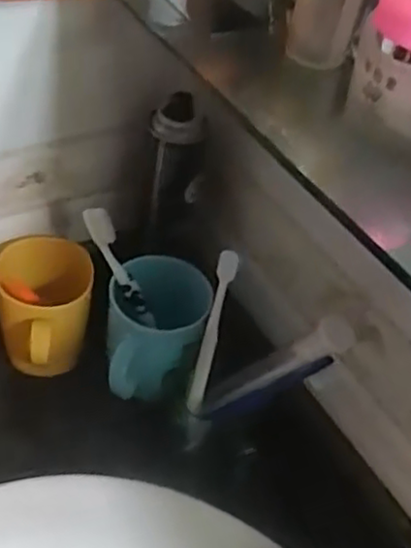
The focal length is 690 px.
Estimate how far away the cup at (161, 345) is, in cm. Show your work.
Edge pixels: (159, 255), (159, 400)
True size ~ 12.0 cm
Size in the image = 400 - 255 = 145 px
Distance from the camera = focal length * true size / size in the image = 690 * 12.0 / 145 = 57.1 cm
